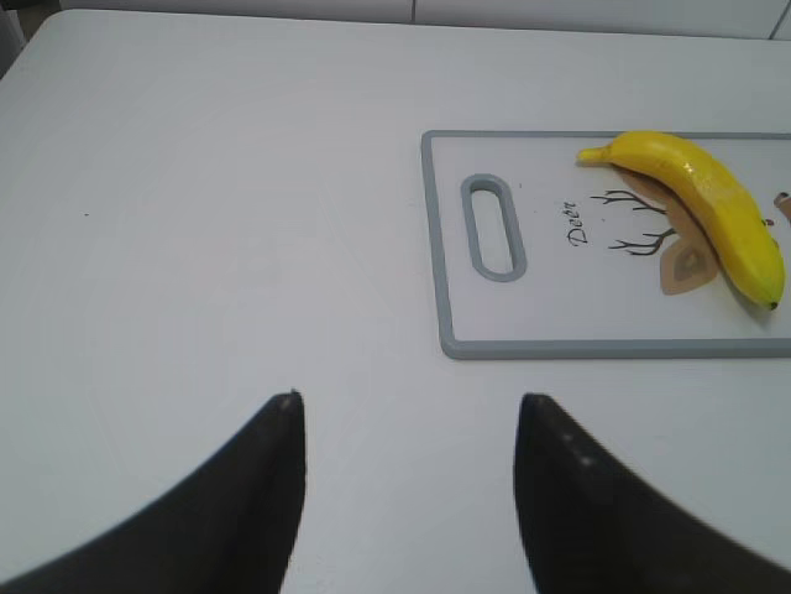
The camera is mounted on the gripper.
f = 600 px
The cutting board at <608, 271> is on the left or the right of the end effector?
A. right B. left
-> A. right
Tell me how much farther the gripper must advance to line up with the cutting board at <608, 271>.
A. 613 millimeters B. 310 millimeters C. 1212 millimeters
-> B. 310 millimeters
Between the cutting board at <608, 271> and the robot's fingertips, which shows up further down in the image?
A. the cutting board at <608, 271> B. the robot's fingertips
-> B. the robot's fingertips
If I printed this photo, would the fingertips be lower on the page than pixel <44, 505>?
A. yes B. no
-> B. no
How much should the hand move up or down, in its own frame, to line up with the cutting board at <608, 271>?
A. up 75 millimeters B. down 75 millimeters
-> B. down 75 millimeters
